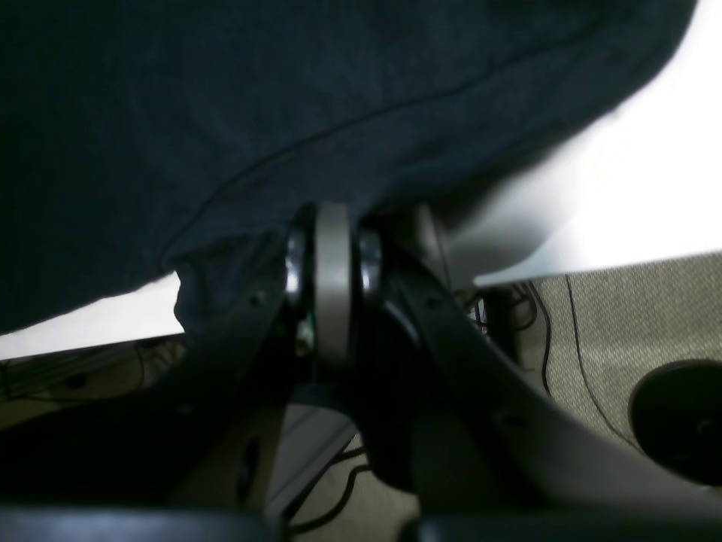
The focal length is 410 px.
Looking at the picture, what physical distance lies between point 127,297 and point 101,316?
3.8cm

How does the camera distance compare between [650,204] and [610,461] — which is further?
[650,204]

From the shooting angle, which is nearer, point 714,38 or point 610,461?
point 610,461

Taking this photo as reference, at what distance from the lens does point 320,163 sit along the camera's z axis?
0.467ft

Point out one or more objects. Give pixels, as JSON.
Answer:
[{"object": "shirt", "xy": [162, 136]}]

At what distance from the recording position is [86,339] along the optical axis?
25.3 centimetres

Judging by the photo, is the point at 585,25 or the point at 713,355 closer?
the point at 585,25

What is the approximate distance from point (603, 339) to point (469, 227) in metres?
0.701

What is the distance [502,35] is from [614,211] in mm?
60

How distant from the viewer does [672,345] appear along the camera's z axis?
0.680 metres

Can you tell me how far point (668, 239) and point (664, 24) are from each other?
0.184 feet

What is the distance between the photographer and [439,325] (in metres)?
0.079

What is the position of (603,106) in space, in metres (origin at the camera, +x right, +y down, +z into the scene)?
(0.064, -0.043, 0.111)

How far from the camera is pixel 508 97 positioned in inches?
4.48

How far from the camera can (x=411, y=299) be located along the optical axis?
0.085m

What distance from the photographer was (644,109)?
11.6 centimetres

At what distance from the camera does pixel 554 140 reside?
0.391ft

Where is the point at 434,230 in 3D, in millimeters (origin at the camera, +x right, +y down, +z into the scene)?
(26, -14, 147)
